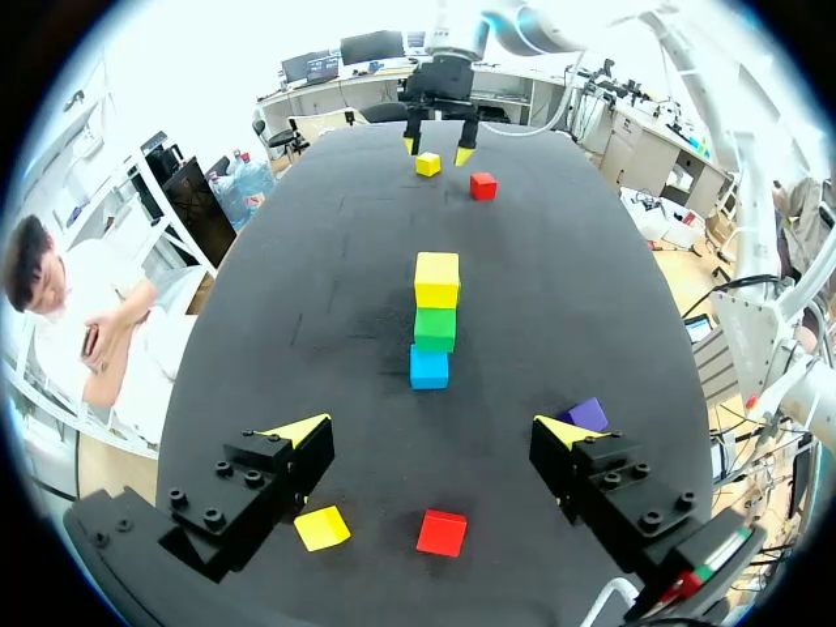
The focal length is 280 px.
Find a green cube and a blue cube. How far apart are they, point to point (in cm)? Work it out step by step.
Green cube: pixel (434, 323), depth ≈ 20.5 cm
Blue cube: pixel (427, 366), depth ≈ 21.9 cm
Difference in the image plane ≈ 3.5 cm
Depth difference = 21.9 - 20.5 = 1.4 cm
Distance = √(difference in the image plane² + depth difference²) = √(3.5² + 1.4²) = 3.8 cm
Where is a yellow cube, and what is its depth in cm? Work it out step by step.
Location: (436, 268)
Edges: (436, 252), (436, 307)
Size in pixels = 307 - 252 = 55 px
True size ≈ 4.1 cm
Depth = focal length × true size / size in pixels = 280 × 4.1 / 55 = 20.9 cm
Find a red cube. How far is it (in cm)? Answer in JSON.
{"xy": [442, 529], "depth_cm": 15.3}
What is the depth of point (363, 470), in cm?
20.2
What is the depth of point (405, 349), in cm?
26.1
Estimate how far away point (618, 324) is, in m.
0.27
